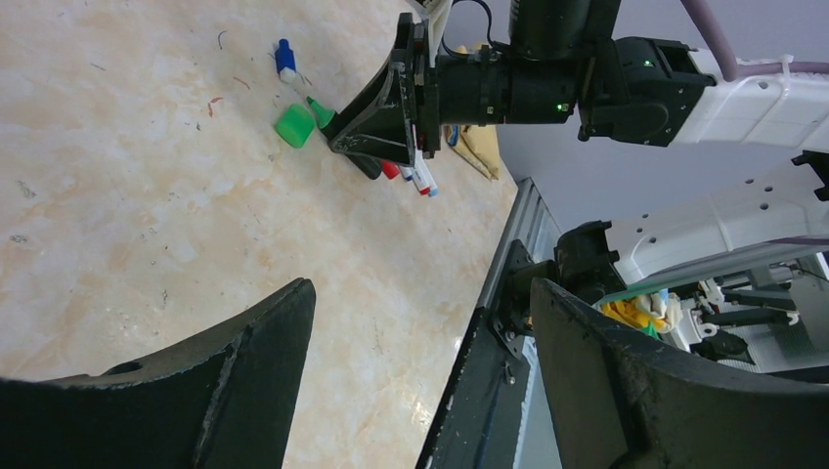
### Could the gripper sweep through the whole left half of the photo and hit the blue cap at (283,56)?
yes

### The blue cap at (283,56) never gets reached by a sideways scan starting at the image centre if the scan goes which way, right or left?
right

